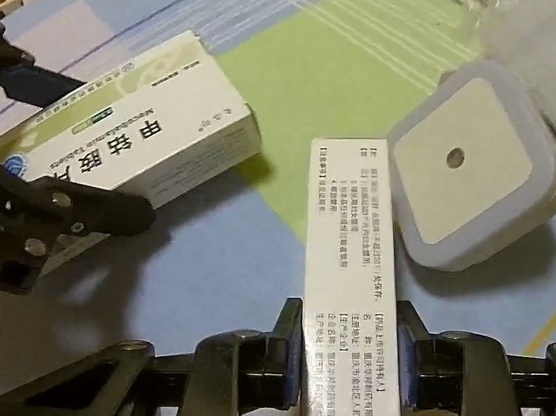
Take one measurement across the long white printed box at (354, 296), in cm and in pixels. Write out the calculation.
Actual size ≈ 2.3 cm
Edges: (304, 296), (394, 296)
Apparent size = 394 - 304 = 90 px
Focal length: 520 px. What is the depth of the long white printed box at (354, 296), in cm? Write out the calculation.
Depth = focal length * actual size / apparent size = 520 * 2.3 / 90 = 13.3 cm
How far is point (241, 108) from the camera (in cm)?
20.5
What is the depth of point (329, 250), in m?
0.139
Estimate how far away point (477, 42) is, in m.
0.275
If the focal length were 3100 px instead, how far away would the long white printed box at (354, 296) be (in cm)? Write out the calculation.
Depth = focal length * actual size / apparent size = 3100 * 2.3 / 90 = 79.2 cm
